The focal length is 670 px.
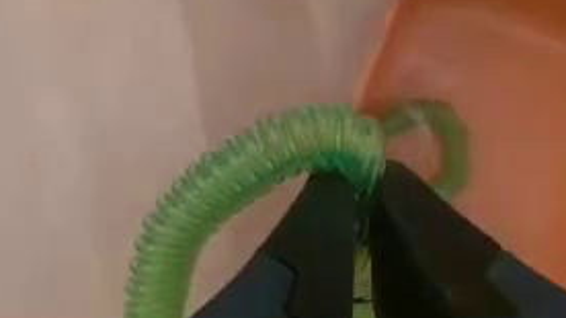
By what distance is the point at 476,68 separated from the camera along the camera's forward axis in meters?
0.26

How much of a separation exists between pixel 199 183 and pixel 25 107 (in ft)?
0.54

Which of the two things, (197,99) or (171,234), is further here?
(197,99)

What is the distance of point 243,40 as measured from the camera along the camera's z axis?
0.848 ft

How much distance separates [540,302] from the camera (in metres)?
0.06

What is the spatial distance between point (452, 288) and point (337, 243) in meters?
0.01

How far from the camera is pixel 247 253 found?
26.5 cm

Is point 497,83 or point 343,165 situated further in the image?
point 497,83

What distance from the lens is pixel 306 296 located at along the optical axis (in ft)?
0.21

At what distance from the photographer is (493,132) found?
10.23 inches

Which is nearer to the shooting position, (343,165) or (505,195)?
(343,165)

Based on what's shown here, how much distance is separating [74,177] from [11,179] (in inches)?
0.93

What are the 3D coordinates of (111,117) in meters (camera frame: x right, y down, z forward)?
(-0.066, -0.016, 0.257)

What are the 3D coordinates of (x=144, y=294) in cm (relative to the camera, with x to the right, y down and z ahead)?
(-2.4, 2.3, 11.8)

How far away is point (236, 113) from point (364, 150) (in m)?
0.16

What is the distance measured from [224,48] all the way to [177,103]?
2.8cm

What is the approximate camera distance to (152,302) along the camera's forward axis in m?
0.12

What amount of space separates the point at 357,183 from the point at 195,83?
17.1 centimetres

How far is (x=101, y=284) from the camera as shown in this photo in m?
0.26

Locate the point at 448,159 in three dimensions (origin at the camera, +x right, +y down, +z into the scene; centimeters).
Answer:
(6.3, 0.0, 25.6)

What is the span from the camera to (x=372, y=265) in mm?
92
